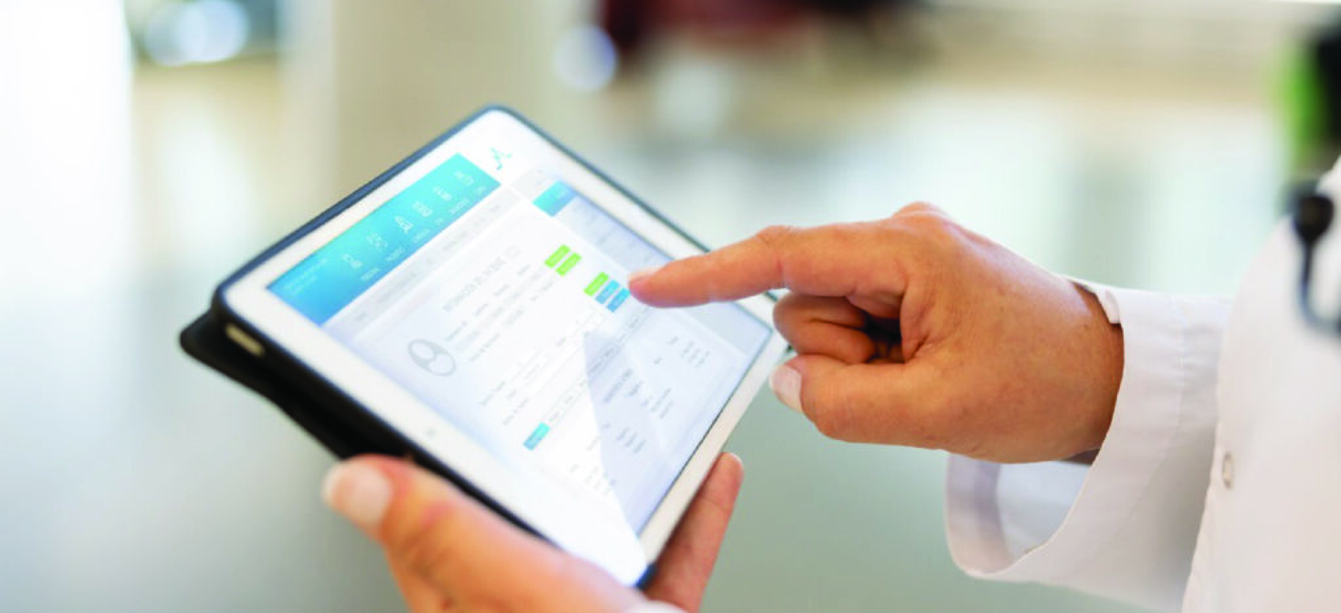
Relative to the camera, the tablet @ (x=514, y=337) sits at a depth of 595 millimeters.
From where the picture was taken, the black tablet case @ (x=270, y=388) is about 540 millimeters away.
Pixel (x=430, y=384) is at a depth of 551 millimeters.
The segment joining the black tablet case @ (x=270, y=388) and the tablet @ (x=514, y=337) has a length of 99 millimeters.
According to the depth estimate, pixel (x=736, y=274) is 631 millimeters from the camera.
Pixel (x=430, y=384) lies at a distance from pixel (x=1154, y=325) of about 324 millimeters.
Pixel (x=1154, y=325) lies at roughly 671 millimeters from the camera.
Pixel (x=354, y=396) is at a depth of 530 millimeters.
